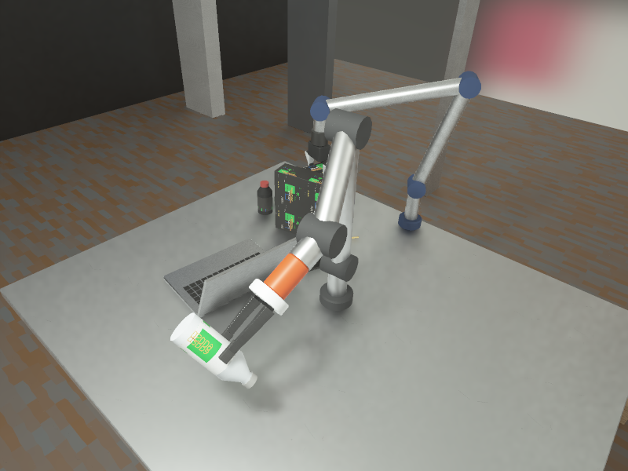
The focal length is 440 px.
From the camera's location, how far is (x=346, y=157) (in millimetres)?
915

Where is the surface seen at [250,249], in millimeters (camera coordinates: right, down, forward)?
(-205, 44, 1423)

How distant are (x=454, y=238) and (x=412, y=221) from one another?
152mm

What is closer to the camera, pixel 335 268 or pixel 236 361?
pixel 236 361

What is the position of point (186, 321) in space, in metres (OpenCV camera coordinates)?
(-0.232, 0.157, 0.811)

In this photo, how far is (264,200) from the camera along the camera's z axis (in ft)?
5.172

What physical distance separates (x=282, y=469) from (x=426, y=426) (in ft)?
1.041

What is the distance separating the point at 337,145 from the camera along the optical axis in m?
0.923

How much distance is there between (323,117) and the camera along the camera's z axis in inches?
54.46

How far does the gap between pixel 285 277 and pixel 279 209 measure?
673mm

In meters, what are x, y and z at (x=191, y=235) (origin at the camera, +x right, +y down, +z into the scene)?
(-0.410, -0.001, 1.496)

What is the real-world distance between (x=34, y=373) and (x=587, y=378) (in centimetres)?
208.5

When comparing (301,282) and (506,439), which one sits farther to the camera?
(301,282)

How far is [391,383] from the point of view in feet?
3.413

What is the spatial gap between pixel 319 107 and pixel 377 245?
48.4 cm

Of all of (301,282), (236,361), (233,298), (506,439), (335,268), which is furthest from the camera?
(301,282)

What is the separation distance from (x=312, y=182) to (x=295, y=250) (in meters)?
0.542

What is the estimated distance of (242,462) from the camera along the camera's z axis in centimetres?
87.7

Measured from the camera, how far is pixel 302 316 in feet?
3.955

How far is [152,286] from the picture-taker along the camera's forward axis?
1282 millimetres

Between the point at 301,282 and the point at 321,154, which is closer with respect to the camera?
the point at 301,282

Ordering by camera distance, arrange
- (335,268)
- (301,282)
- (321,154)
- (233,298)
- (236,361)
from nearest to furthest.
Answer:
(236,361) → (335,268) → (233,298) → (301,282) → (321,154)

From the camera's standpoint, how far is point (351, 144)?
92.4 cm
